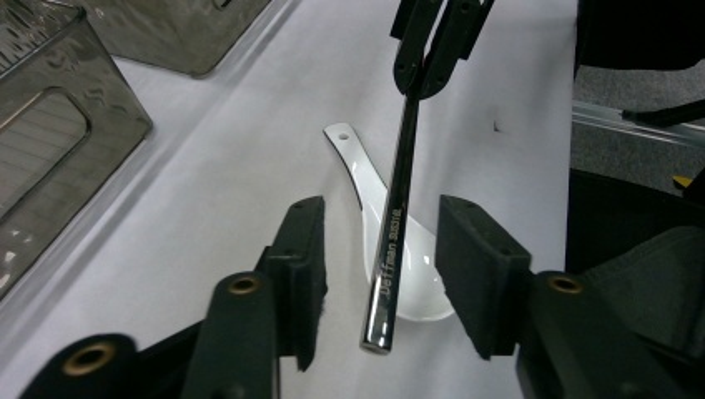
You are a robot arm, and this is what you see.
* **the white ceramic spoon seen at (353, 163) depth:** 21.5 cm
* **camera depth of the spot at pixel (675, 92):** 110.2 cm
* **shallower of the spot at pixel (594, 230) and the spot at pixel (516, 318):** The spot at pixel (516, 318)
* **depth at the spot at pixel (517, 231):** 19.2 cm
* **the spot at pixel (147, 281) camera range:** 17.9 cm
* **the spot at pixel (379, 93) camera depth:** 24.7 cm
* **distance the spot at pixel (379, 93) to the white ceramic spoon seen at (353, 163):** 6.3 cm
